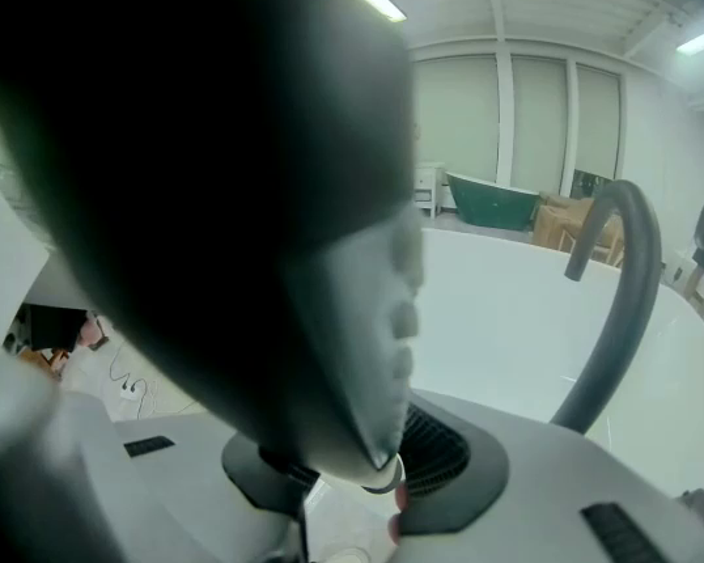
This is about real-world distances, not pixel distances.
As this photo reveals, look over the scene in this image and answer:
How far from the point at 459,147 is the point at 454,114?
52.7 centimetres

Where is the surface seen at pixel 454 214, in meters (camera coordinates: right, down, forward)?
(1.663, -1.126, 2.903)

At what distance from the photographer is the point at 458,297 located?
0.710 m

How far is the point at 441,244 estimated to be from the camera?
26.99 inches

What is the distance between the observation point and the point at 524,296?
0.550 m

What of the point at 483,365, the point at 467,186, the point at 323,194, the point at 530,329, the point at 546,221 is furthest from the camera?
the point at 467,186

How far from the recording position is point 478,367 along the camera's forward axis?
27.76 inches

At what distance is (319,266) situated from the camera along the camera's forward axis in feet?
0.364

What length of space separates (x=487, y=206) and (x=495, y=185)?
293 mm

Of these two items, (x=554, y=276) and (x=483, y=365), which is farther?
(x=483, y=365)

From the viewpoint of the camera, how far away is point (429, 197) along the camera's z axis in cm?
270.0

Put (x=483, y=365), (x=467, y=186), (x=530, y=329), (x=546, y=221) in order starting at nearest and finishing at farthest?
(x=530, y=329), (x=483, y=365), (x=546, y=221), (x=467, y=186)

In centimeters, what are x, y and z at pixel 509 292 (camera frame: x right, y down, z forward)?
(56.2, 3.5, 57.9)

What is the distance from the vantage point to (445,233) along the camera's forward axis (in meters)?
0.664

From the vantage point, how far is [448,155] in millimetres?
2679

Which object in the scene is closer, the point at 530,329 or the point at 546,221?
the point at 530,329

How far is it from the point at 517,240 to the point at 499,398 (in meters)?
2.101

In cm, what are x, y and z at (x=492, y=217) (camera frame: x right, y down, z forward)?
(183.5, -86.4, 217.8)

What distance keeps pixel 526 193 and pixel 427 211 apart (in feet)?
4.931

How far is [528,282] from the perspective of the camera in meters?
0.529

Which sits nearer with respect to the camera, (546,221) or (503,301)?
(503,301)

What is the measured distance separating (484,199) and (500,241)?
7.027ft

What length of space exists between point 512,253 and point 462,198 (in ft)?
7.393
